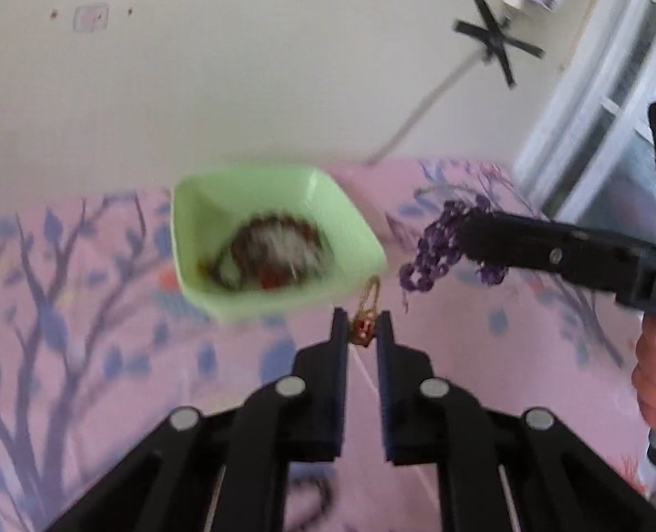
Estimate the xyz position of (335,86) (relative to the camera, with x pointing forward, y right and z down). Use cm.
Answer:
(35.6, 0.5, -20.6)

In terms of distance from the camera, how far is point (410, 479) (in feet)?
0.697

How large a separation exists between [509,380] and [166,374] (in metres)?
0.302

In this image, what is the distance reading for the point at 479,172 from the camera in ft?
1.858

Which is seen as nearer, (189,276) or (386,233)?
(189,276)

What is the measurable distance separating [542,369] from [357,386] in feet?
0.671

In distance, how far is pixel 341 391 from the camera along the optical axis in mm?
82

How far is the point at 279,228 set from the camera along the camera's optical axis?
34.3 cm

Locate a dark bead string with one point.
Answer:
(316,507)

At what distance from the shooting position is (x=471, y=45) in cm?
36.9

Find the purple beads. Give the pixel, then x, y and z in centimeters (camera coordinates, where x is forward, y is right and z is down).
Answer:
[438,252], at (13.6, 4.5, -0.5)

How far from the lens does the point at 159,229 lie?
0.332 metres

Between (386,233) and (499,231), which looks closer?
(499,231)

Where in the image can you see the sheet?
(49, 335)

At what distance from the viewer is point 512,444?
0.204 feet

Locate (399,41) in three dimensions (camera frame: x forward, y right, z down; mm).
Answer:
(335, 79, -265)

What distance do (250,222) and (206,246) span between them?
0.051 metres

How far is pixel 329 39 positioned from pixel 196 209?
9.00 inches

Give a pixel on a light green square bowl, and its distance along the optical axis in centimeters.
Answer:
(221,202), 35.0 centimeters

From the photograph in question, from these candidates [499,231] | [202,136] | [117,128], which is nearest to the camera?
[499,231]

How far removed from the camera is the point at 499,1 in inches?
12.49
